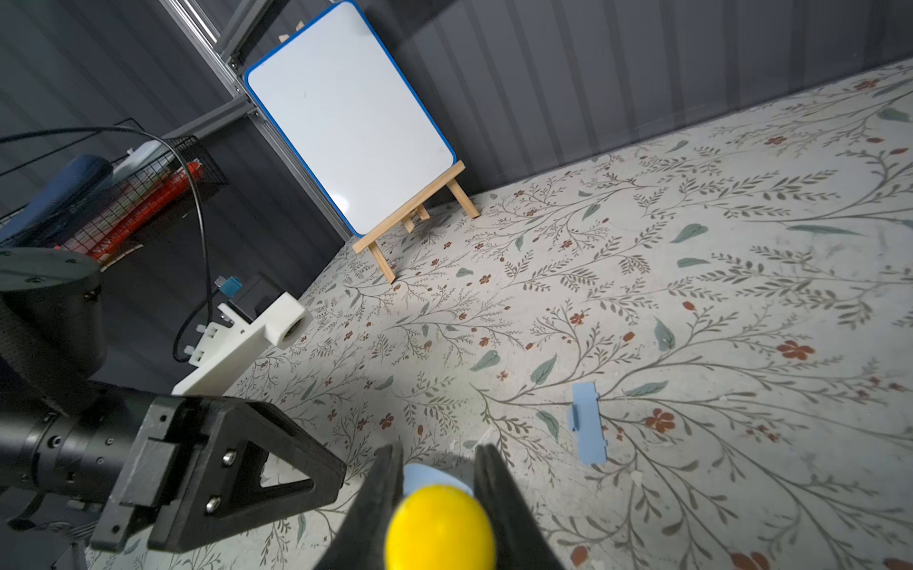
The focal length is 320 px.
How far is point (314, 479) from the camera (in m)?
0.200
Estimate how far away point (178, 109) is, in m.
0.683
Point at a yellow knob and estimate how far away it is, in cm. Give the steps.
Position in the image: (439, 533)
Edge pixels: (388, 527), (490, 527)
Apparent size = 490 - 388 = 102 px
Actual size ~ 1.9 cm
Distance from the camera = focal length * actual size / apparent size = 320 * 1.9 / 102 = 6.0 cm
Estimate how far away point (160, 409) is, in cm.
16.8
